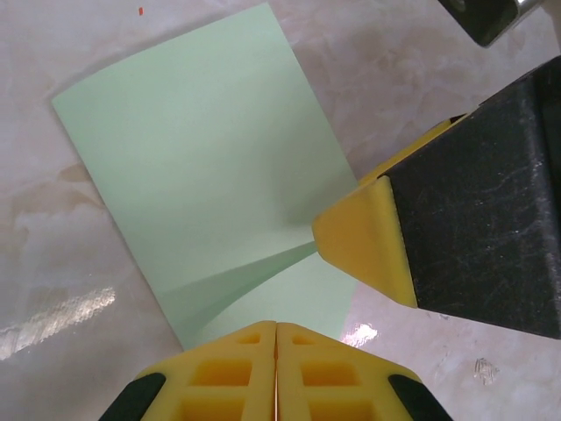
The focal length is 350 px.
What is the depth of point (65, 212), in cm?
13.3
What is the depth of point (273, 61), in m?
0.174
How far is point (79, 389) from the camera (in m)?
0.127
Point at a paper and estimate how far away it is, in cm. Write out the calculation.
Pixel: (202, 167)
Endpoints: (155, 46), (277, 272)
Span in the image = √((277 − 155)² + (272 − 46)²) = 257 px
True span ≈ 11.6 cm
Depth = focal length × true span / span in the image = 350 × 11.6 / 257 = 15.8 cm
